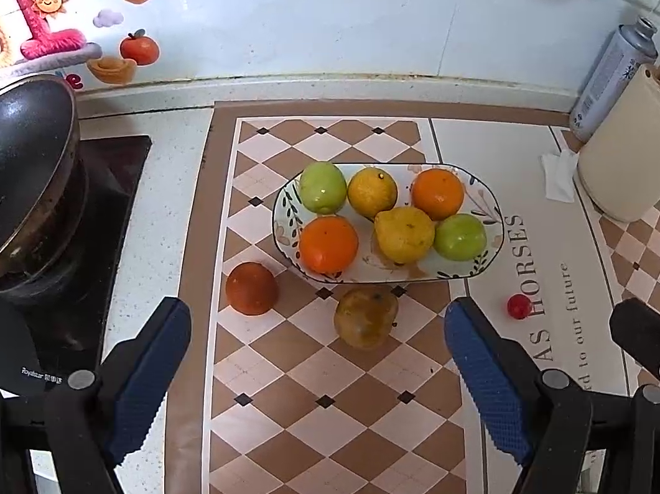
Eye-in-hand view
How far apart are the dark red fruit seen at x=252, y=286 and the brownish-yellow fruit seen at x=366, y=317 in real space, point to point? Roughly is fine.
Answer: About 12 centimetres, straight-line.
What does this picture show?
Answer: It shows a gripper's view of a kitchen counter with a plate of green, yellow and orange fruit on a checkered mat and a few more fruits lying beside it.
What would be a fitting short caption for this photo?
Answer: Colorful fruit on and around a plate on a kitchen counter.
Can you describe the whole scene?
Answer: A white plate with a leafy pattern holds six green, yellow and orange fruits on a brown and pale diamond-patterned mat, with a reddish-brown fruit, a brownish-yellow fruit and a small red one lying outside it. A dark pan sits on a black cooktop at the left, while a beige cylinder, a spray can and a piece of white tissue are at the right. Dark gripper fingers with blue pads reach in from the lower part of the view.
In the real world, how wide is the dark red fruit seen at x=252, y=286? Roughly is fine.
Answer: Close to 6 centimetres.
